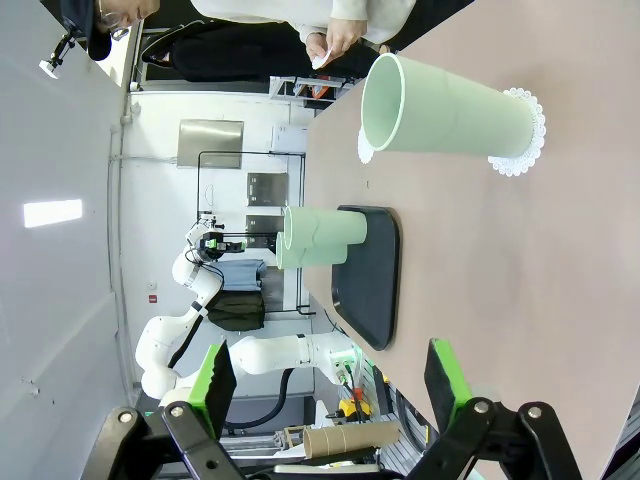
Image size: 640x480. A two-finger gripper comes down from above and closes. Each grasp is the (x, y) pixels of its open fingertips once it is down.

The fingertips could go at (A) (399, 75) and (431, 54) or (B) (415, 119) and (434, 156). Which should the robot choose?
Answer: B

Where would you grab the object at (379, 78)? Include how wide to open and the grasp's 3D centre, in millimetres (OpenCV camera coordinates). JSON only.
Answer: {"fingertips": [[422, 156], [431, 53]], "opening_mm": 90, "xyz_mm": [87, -123, 273]}

